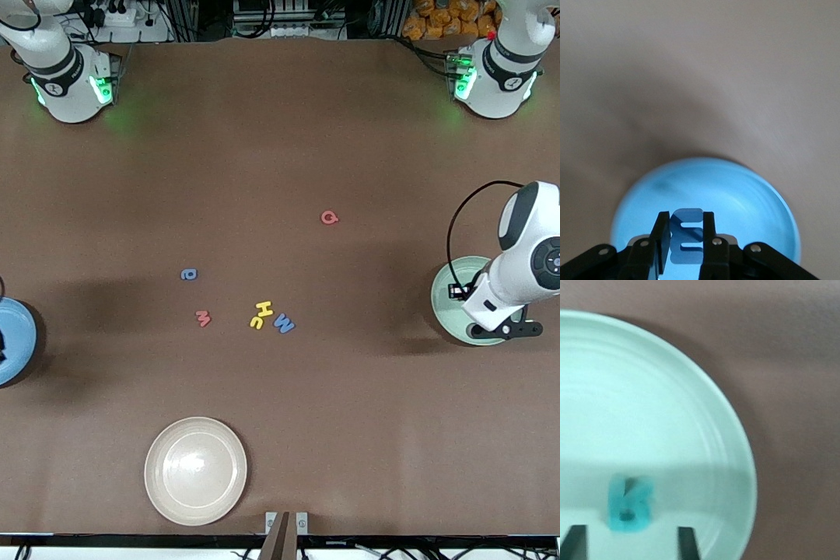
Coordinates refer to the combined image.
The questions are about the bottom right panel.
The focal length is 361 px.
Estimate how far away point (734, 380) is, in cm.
19.5
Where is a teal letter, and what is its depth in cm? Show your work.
Position in the image: (630, 503)
Opposite edges: (629, 532), (631, 477)
Apparent size = √((631 − 629)² + (532 − 477)²) = 55 px
True size ≈ 3.2 cm
Depth = focal length × true size / apparent size = 361 × 3.2 / 55 = 21.0 cm
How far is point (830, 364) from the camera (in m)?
0.191
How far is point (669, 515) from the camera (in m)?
0.218
